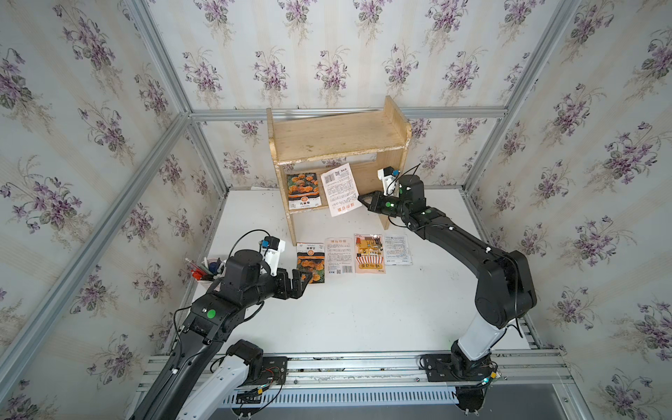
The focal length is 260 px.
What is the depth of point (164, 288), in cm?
85.0
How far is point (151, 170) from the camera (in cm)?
73.9
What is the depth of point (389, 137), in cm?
77.5
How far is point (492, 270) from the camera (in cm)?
46.7
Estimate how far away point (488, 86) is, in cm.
91.8
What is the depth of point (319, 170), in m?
1.001
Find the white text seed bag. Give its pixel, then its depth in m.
(397, 250), 1.010 m
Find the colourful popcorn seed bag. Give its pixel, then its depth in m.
(369, 249), 1.011 m
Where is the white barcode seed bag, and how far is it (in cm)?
(339, 251), 100.9 cm
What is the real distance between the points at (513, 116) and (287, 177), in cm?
88.1
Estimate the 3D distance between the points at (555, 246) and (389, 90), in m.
0.756
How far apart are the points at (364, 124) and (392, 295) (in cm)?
63.6
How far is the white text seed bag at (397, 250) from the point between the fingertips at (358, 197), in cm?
30.3
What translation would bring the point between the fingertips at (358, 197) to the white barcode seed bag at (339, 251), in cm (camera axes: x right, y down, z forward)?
-6.2, 20.1, 15.7
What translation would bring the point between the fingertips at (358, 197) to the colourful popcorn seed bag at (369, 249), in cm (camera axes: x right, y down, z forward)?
5.6, 19.6, 15.9
